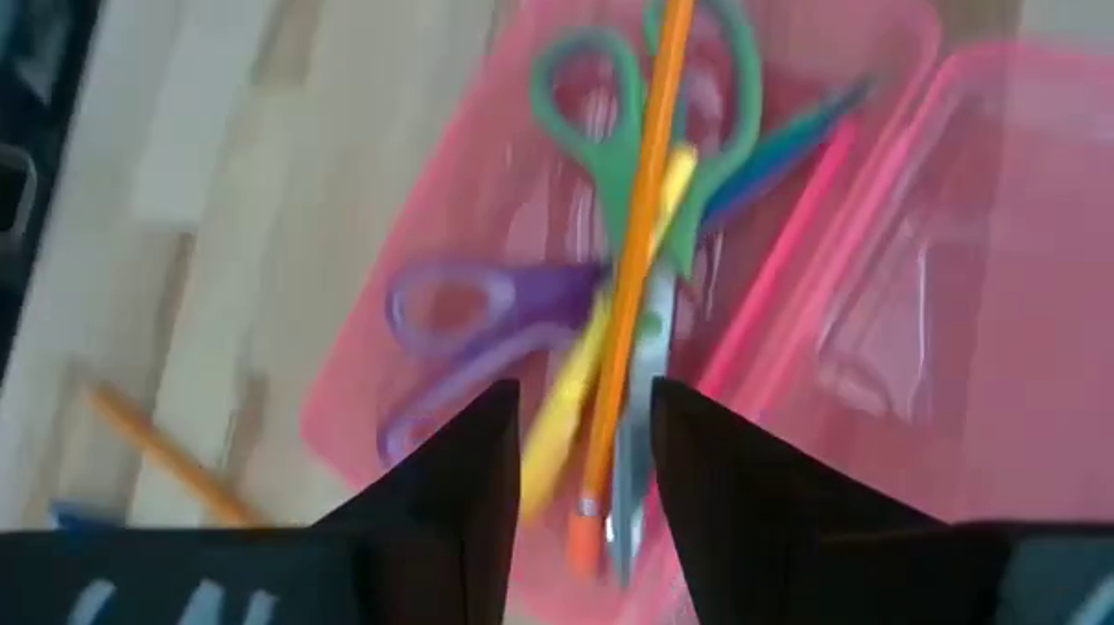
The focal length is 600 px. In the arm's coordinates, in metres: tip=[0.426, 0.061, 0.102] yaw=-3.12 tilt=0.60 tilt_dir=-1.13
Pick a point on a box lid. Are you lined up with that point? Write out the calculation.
Box lid: at (967, 281)
Going straight down, the gripper lands at: (646, 405)
Gap right in the picture ≈ 0.101 m
Gap up in the picture ≈ 0.038 m
Picture right, in the arm's axes = (cos(yaw), sin(yaw)) = (cos(-3.12), sin(-3.12)) = (-1.000, -0.022)
Picture up, in the arm's axes = (-sin(yaw), cos(yaw)) = (0.022, -1.000)
Move = gap right × picture right + gap up × picture up = 0.101 × (-1.000, -0.022) + 0.038 × (0.022, -1.000) = (-0.100, -0.040) m
Goal = tip + move = (0.426, 0.061) + (-0.100, -0.040) = (0.326, 0.021) m
Length of the move = √((-0.100)² + (-0.040)²) = 0.108 m
Lined up (within 0.02 m)? 0.108 ≥ 0.02, so no
